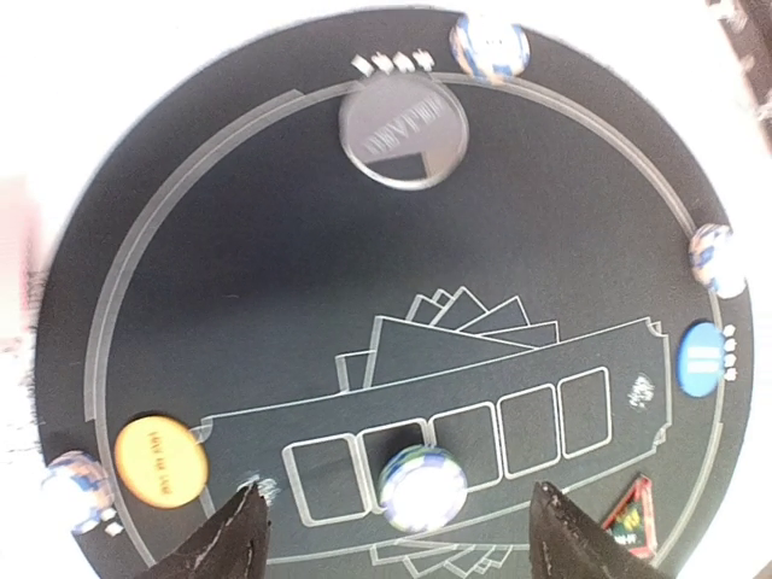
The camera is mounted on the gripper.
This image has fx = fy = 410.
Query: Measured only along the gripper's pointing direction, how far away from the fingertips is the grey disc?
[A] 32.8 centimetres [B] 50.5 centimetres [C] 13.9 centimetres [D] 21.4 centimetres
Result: [C] 13.9 centimetres
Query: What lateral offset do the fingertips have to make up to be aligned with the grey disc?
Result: 0.3 centimetres right.
